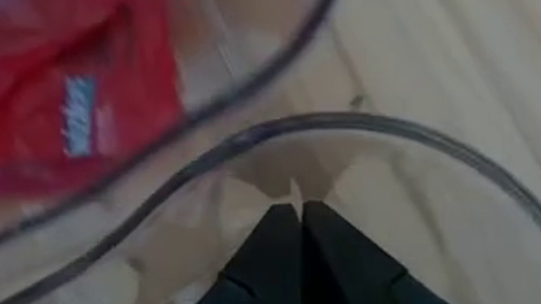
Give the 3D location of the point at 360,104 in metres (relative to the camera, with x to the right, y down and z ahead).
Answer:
(0.028, -0.015, 0.184)

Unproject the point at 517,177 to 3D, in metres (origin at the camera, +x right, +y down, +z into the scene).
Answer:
(0.076, 0.008, 0.181)

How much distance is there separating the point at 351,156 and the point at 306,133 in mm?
16

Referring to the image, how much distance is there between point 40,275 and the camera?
169mm

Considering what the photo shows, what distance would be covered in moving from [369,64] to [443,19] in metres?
0.03

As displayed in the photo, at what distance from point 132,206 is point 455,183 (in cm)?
10.0

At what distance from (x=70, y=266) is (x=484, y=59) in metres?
0.15

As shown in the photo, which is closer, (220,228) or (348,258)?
(348,258)

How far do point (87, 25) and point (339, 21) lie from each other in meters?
0.08

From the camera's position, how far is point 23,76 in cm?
15.2

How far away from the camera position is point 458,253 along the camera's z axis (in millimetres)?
175

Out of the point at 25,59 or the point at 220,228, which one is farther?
the point at 220,228

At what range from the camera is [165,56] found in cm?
16.8

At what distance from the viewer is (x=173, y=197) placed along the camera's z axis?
0.577 ft

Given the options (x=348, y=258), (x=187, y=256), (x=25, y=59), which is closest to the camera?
(x=348, y=258)

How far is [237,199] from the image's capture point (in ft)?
0.58

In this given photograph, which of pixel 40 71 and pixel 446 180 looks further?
pixel 446 180

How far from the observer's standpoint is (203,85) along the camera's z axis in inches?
7.24

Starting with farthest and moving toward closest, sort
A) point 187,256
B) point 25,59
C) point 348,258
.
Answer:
1. point 187,256
2. point 25,59
3. point 348,258

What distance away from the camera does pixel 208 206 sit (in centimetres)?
17.6

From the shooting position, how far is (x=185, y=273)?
0.17m

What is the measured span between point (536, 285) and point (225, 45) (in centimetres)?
12.0

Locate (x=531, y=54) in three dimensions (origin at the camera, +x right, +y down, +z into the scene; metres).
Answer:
(0.085, -0.032, 0.190)
